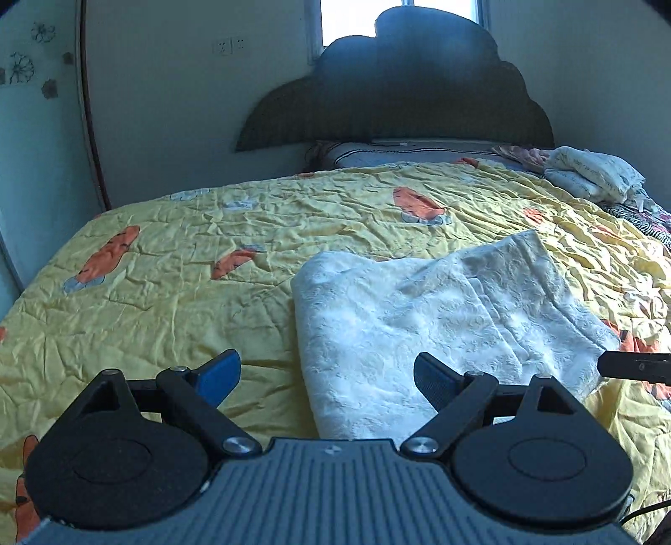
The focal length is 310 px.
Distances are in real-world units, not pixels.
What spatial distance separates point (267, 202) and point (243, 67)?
1.03m

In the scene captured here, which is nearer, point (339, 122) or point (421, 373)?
point (421, 373)

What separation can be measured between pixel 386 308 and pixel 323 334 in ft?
0.24

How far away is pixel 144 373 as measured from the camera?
251mm

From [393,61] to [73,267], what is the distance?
1.58 metres

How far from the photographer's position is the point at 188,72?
110.7 cm

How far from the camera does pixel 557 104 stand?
5.207 ft

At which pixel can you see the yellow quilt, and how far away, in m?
(167, 301), 0.347 m

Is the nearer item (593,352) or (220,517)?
(220,517)

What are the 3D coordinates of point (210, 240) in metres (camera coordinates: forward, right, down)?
(0.485, -0.200, -0.066)

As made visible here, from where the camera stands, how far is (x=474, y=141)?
62.96 inches

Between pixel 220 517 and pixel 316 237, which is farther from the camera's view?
pixel 316 237

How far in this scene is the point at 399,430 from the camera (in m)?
0.17

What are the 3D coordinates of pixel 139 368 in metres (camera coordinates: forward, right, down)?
(0.255, -0.188, 0.086)

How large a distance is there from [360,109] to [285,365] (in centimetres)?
145.2

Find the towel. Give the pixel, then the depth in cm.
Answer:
(420, 319), 26.5 cm

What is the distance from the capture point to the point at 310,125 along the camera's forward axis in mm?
1368

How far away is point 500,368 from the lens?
219 millimetres

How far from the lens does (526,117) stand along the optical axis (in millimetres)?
1583

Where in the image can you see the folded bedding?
[591,172]
